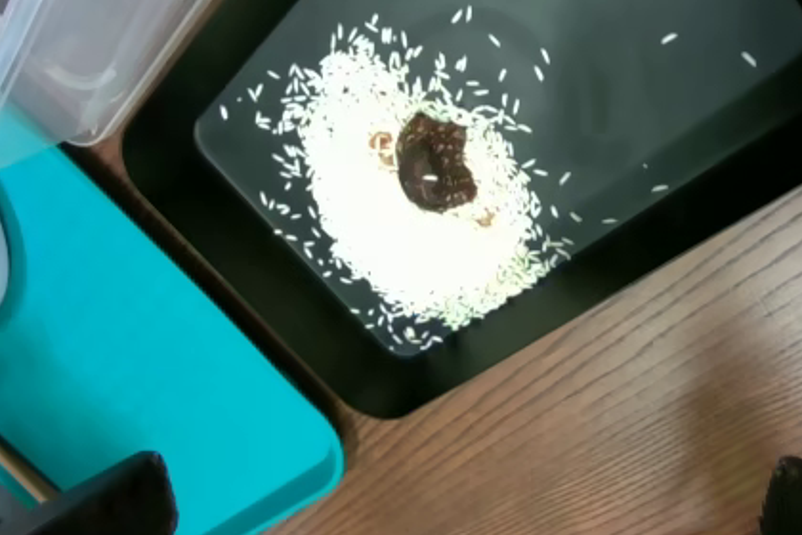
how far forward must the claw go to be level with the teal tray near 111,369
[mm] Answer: 269 mm
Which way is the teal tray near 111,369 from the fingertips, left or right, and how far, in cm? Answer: 23.6 cm left
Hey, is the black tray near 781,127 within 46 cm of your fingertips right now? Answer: yes
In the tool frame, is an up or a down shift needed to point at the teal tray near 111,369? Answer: down
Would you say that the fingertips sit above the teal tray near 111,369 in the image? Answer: no
